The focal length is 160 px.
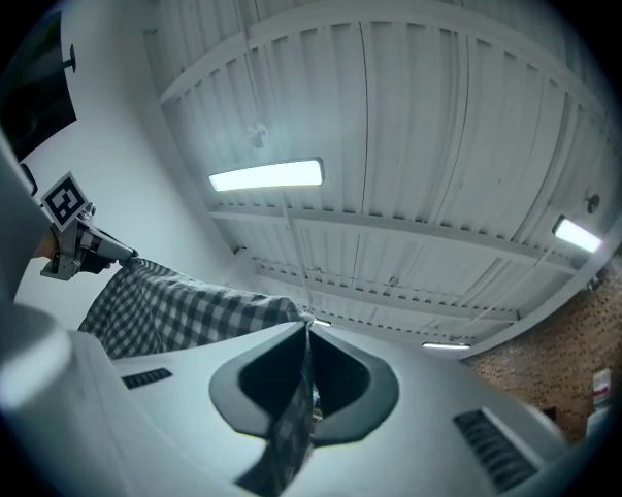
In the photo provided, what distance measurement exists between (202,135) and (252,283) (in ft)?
8.49

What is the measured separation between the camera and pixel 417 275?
179.6 cm

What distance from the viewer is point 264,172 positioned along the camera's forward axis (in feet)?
3.31

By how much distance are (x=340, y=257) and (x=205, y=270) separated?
6.719 ft

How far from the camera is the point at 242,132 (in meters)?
1.23

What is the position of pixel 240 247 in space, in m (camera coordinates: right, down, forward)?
(-1.336, -0.012, 2.783)

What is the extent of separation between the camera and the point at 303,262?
7.979ft

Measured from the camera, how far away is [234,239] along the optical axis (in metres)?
2.61

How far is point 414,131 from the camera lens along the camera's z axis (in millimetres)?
846

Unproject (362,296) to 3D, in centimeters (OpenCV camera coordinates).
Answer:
(84.2, 78.0, 239.0)

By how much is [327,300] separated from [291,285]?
0.91 meters

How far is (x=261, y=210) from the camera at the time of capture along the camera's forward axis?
1.77 m

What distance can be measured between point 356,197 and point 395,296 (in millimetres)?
1796

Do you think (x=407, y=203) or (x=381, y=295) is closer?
(x=407, y=203)

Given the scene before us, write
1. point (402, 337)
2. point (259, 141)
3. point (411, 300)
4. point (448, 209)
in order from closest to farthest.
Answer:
1. point (259, 141)
2. point (448, 209)
3. point (411, 300)
4. point (402, 337)

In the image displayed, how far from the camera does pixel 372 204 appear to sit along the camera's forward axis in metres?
1.39

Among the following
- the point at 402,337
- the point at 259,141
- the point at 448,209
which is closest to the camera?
the point at 259,141

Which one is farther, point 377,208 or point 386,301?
point 386,301

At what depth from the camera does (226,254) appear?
246.5 cm

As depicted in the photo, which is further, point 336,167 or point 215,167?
point 215,167

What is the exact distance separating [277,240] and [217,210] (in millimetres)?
996

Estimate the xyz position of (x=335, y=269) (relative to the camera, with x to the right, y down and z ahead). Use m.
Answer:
(0.373, 0.318, 2.288)

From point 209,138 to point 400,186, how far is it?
6.697 ft
